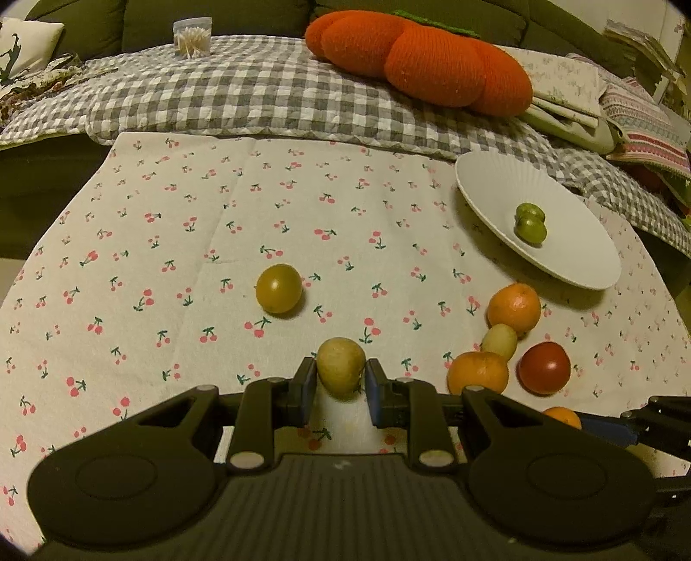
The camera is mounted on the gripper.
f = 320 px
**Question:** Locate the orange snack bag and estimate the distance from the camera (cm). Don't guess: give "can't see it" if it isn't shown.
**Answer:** can't see it

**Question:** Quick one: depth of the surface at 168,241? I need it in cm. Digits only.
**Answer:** 22.0

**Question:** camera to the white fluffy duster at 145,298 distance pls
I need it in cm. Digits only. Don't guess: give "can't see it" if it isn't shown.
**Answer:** can't see it

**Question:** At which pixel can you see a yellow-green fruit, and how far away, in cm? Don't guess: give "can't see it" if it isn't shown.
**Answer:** 340,367, 14.1 centimetres

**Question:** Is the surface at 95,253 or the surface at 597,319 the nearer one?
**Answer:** surface at 95,253

